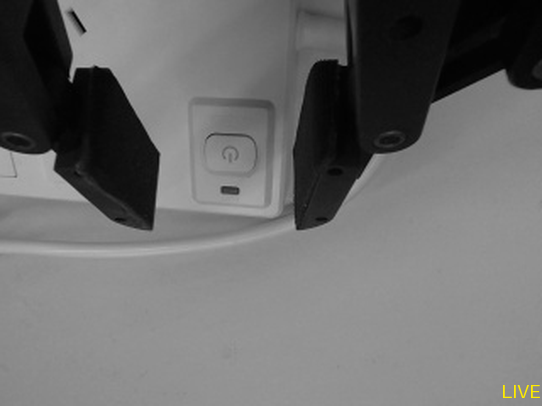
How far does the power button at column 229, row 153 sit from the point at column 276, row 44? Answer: about 0.037 m
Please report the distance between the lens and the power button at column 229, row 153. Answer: about 0.125 m
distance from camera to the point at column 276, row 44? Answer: about 0.113 m
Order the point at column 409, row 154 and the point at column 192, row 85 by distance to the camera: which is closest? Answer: the point at column 192, row 85
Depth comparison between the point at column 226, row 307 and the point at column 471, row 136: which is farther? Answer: the point at column 226, row 307
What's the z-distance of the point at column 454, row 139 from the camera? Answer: about 0.144 m
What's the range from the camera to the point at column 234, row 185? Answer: about 0.130 m
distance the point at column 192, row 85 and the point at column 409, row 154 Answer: about 0.087 m
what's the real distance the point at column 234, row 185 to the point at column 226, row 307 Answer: about 0.083 m
